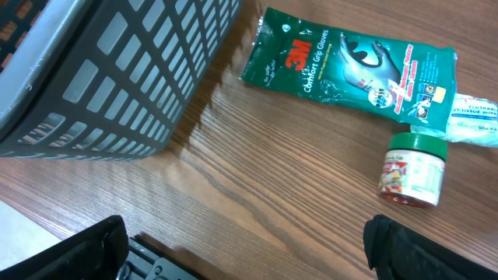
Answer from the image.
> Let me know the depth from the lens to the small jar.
about 30.8 cm
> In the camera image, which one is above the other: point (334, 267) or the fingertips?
the fingertips
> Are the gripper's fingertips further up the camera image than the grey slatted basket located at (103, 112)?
no
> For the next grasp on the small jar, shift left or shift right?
right
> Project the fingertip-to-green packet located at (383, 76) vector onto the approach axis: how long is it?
about 30.1 cm
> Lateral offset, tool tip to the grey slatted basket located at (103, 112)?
left: 10.9 cm
